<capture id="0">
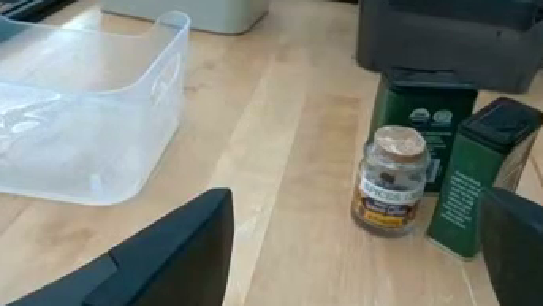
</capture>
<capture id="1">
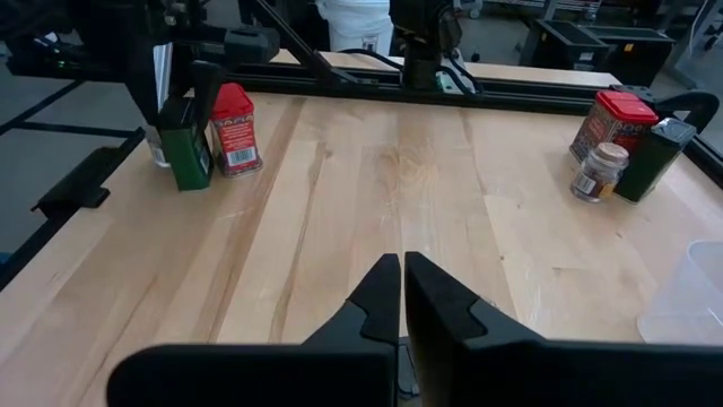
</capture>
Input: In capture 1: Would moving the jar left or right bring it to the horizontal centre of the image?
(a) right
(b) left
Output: b
